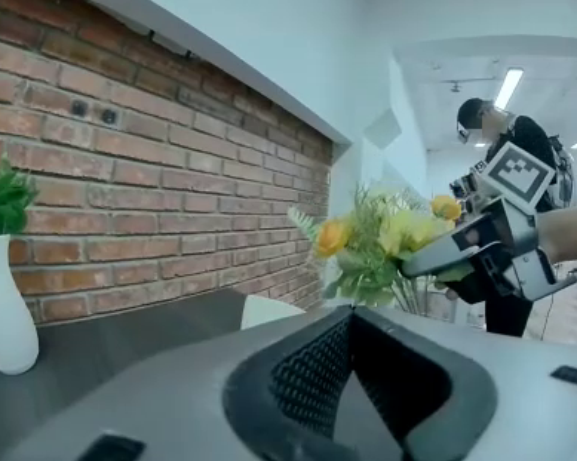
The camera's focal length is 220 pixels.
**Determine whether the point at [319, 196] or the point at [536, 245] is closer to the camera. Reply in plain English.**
The point at [536, 245], it seems.

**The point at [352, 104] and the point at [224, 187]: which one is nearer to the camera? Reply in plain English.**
The closer one is the point at [224, 187].

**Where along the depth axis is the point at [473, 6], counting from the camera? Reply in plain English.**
Maybe 656mm.

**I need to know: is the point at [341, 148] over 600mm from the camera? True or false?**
True.

